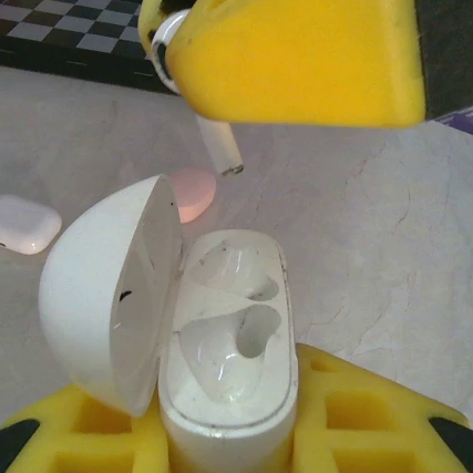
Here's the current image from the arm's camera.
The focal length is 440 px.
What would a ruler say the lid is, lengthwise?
3.2 centimeters.
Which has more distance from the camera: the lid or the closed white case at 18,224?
The closed white case.
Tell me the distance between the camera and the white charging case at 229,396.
5.8 centimeters.
